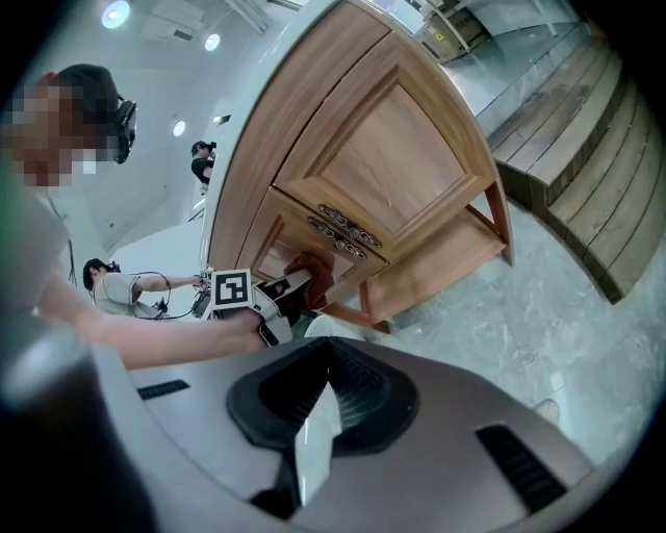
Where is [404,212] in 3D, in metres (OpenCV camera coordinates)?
(0.123, -0.086, 0.242)

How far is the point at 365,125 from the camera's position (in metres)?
0.155

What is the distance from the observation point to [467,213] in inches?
15.47

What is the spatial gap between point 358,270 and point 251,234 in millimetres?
230

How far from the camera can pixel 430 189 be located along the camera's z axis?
21.0cm

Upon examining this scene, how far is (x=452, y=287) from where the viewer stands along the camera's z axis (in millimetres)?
491

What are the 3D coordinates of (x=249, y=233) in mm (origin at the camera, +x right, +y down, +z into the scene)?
(-153, -57, 273)

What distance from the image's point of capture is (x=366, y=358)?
0.074 metres

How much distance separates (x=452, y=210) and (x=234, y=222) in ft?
1.244

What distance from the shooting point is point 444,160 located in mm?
175

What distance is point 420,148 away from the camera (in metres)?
0.169

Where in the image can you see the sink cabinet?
[355, 156]

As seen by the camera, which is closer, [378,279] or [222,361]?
[222,361]

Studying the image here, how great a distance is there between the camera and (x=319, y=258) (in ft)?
1.051

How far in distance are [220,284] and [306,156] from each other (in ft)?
0.748

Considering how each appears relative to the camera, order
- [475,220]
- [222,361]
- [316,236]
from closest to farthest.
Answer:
[222,361]
[316,236]
[475,220]

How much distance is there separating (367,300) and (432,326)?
0.904 ft

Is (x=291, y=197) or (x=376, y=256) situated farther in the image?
(x=376, y=256)
